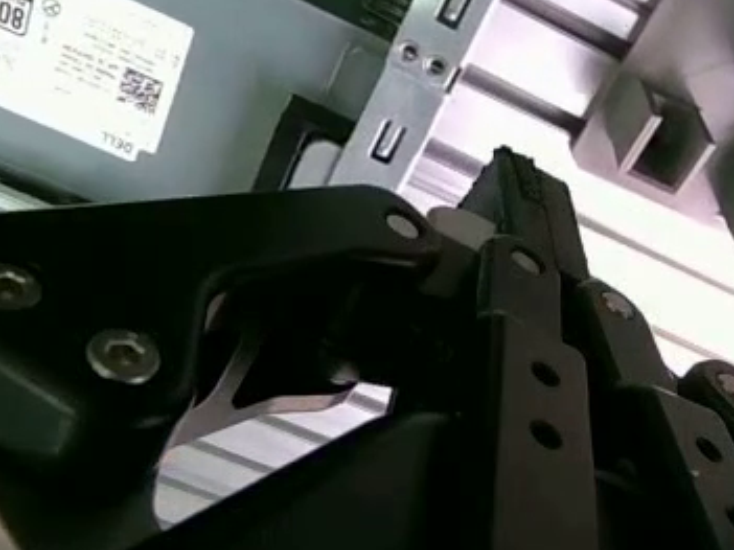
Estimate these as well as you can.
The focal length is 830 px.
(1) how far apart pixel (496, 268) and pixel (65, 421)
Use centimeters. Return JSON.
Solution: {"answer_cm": 6.1}
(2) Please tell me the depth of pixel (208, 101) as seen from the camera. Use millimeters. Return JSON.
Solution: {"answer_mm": 214}
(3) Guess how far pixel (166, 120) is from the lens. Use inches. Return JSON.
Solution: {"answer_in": 8.6}
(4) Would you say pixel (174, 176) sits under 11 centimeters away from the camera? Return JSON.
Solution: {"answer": false}
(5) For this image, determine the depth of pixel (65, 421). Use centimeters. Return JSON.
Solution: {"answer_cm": 7.4}
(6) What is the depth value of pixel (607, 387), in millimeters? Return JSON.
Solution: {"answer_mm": 108}
